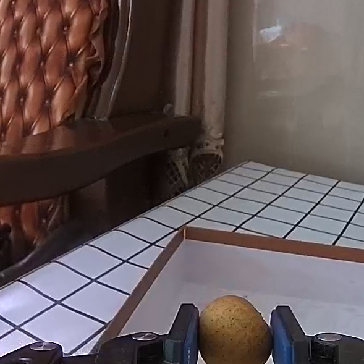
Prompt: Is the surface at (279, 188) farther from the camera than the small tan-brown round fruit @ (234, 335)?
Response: yes

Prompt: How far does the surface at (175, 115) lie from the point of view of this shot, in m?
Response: approximately 0.654m

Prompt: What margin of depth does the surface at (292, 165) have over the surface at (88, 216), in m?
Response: approximately 0.102m

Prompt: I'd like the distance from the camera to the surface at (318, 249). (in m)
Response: approximately 0.311m

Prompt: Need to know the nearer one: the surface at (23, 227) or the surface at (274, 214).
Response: the surface at (274, 214)

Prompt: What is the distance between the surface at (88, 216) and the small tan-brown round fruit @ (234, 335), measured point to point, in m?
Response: approximately 0.481m

